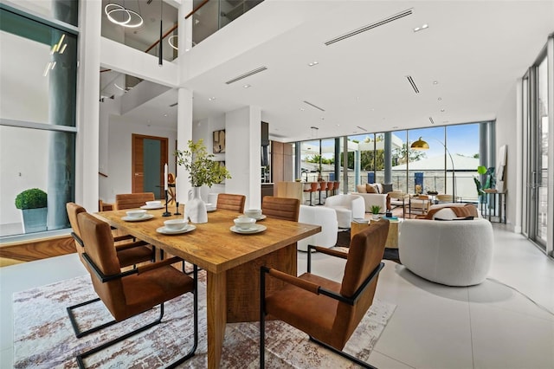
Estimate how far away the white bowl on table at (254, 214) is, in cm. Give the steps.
Endpoints: (244, 214), (261, 214)
Physical size ≈ 15.6 cm
Size in the image = 261 - 244 = 17 px
Focal length ≈ 250 px
Depth = focal length * physical size / size in the image = 250 * 15.6 / 17 = 229.4 cm
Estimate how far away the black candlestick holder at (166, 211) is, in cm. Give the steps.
Endpoints: (165, 189), (168, 216)
Physical size ≈ 26.3 cm
Size in the image = sqrt((168 - 165)^2 + (216 - 189)^2) = 27 px
Depth = focal length * physical size / size in the image = 250 * 26.3 / 27 = 243.5 cm
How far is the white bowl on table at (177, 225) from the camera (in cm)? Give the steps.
Endpoints: (164, 225), (188, 223)
Physical size ≈ 16.4 cm
Size in the image = sqrt((188 - 164)^2 + (225 - 223)^2) = 24 px
Depth = focal length * physical size / size in the image = 250 * 16.4 / 24 = 170.8 cm
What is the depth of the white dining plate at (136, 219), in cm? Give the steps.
Endpoints: (122, 219), (153, 216)
Physical size ≈ 27.1 cm
Size in the image = sqrt((153 - 122)^2 + (219 - 216)^2) = 31 px
Depth = focal length * physical size / size in the image = 250 * 27.1 / 31 = 218.5 cm
